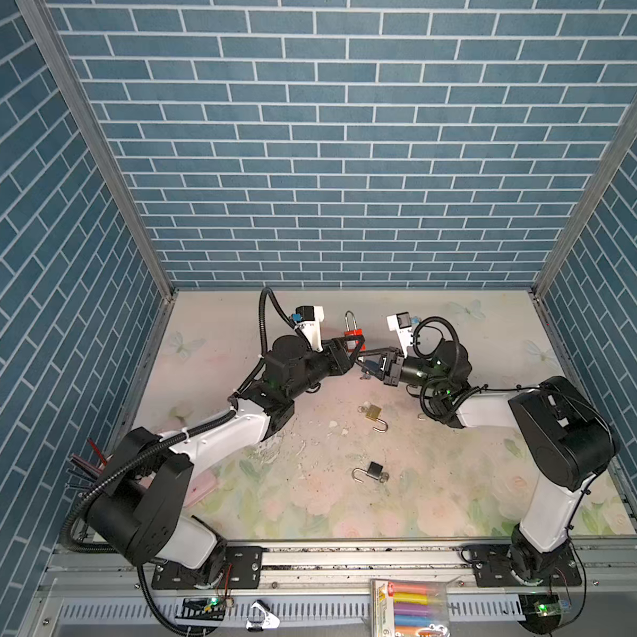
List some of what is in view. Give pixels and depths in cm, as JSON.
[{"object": "large brass padlock", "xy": [373, 411], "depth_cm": 96.8}, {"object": "pink pencil case", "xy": [206, 481], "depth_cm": 82.9}, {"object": "black padlock", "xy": [376, 471], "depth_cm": 86.4}]
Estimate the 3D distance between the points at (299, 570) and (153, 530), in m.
0.428
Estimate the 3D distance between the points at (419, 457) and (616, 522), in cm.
41.7
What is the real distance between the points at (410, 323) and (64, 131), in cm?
82.6
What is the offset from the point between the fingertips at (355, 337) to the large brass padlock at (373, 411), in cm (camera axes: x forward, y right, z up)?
14.8, 5.0, -18.6
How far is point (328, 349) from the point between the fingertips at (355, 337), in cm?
11.0
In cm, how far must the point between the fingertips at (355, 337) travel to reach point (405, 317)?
11.2
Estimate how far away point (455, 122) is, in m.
0.874
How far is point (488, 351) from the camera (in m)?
1.100
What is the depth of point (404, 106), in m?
0.850
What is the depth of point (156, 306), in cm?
123.5
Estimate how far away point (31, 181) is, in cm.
71.3
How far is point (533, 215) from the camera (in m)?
1.069
